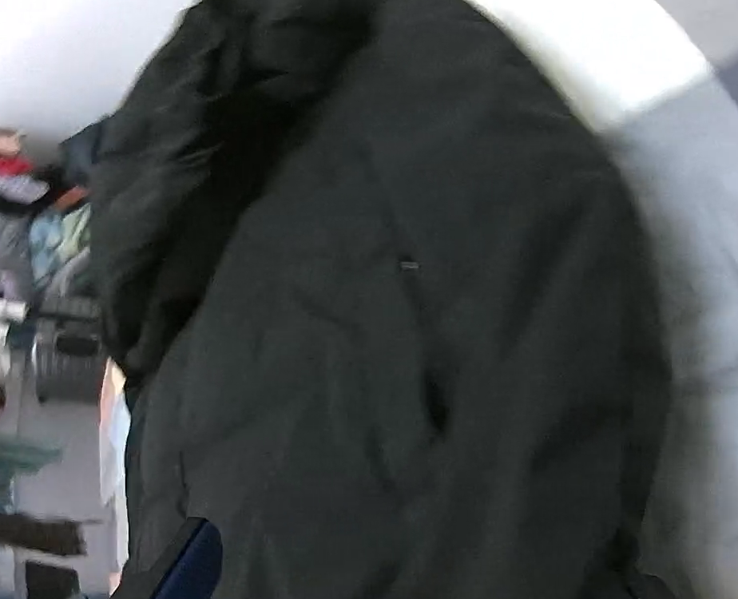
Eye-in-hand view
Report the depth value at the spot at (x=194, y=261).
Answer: Approximately 337 mm.
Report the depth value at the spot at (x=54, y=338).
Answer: Approximately 1715 mm.
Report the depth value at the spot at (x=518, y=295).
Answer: Approximately 127 mm.
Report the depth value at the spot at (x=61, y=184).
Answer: Approximately 1842 mm.
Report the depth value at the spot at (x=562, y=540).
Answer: Approximately 93 mm.
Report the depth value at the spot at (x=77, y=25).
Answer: Approximately 1460 mm.
